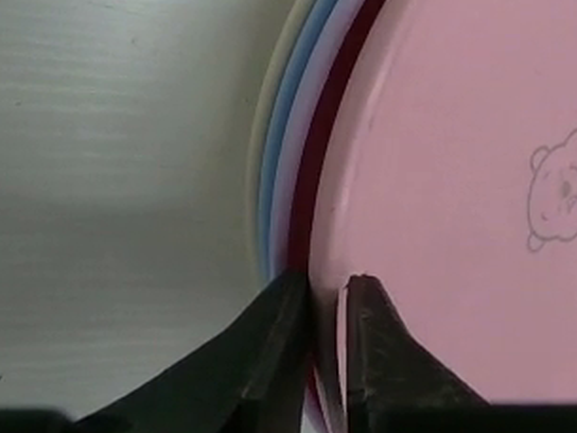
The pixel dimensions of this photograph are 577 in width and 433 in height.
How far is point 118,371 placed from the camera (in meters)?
0.207

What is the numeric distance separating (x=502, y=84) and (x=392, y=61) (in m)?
0.061

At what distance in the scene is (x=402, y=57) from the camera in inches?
6.65

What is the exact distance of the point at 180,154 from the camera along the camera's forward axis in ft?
0.617

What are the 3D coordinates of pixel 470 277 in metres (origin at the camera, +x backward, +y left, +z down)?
(-0.202, -0.050, 0.017)

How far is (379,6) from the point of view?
138mm

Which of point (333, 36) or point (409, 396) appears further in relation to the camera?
point (333, 36)

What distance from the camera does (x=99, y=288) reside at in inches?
7.67

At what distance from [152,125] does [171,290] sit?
0.152 feet

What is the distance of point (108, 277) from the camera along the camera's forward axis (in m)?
0.194

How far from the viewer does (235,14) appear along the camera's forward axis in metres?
0.178

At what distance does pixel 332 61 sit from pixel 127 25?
5.5 centimetres

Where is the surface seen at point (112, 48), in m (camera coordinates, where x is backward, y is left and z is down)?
(-0.171, 0.039, -0.038)

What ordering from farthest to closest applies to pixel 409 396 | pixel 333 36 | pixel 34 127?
pixel 34 127
pixel 333 36
pixel 409 396

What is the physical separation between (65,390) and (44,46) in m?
0.091

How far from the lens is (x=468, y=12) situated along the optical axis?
17.4 centimetres

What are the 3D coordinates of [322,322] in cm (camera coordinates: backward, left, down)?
(-14.0, -0.7, 2.0)

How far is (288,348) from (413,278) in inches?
3.24

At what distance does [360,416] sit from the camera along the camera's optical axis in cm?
7.7

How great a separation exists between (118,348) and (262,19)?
0.311ft

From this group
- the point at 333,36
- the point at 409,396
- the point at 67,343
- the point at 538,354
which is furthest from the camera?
the point at 538,354

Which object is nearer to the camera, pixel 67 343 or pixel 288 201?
pixel 288 201

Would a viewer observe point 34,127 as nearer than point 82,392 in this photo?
Yes
